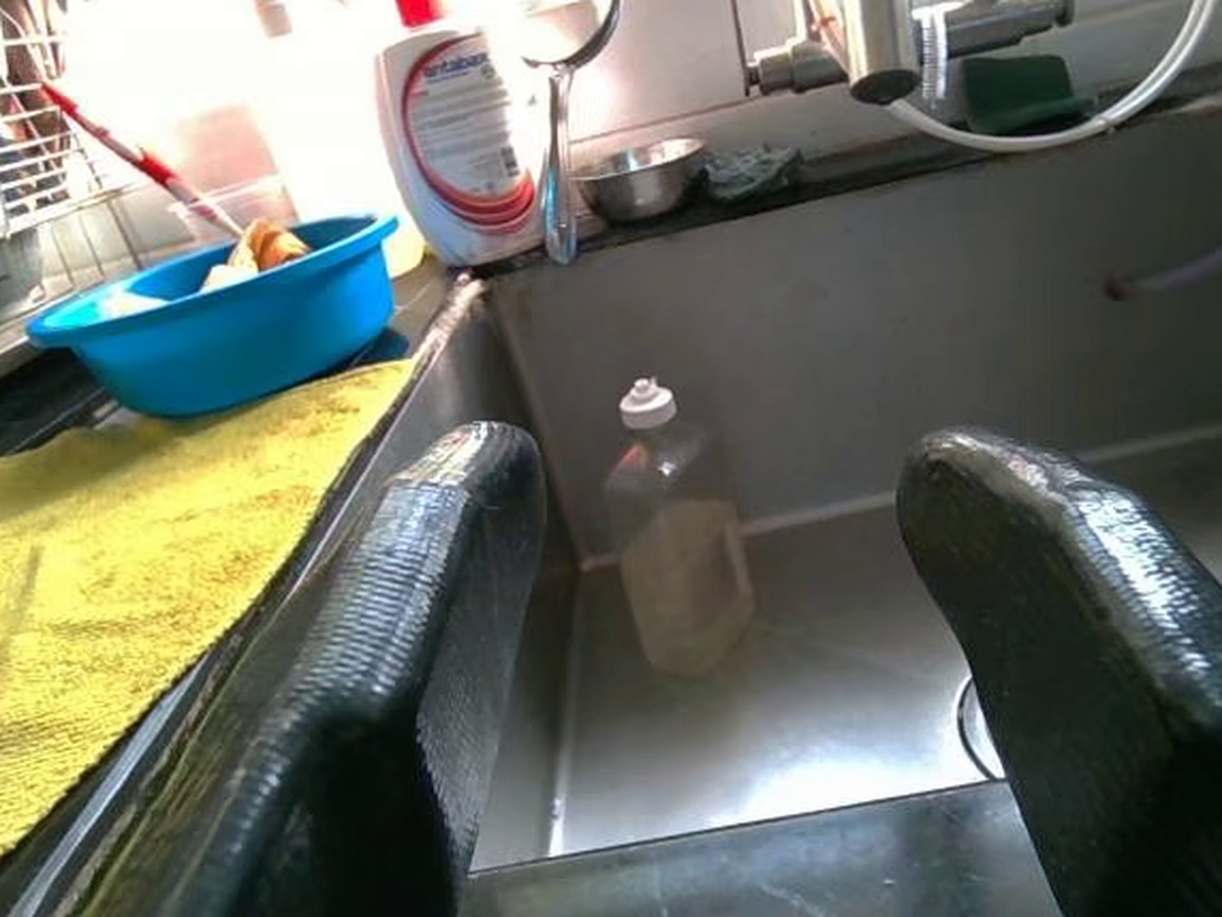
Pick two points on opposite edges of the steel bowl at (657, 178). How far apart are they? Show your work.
Actual size ≈ 7.3 cm
Edges: (584, 197), (702, 168)
Apparent size = √((702 − 584)² + (197 − 168)²) = 122 px
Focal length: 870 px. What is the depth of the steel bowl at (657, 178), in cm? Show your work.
Depth = focal length × actual size / apparent size = 870 × 7.3 / 122 = 52.1 cm
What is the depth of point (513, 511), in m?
0.09
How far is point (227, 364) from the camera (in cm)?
36.6
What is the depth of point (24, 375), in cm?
50.2
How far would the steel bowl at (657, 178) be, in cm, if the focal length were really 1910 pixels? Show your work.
Depth = focal length × actual size / apparent size = 1910 × 7.3 / 122 = 114.3 cm
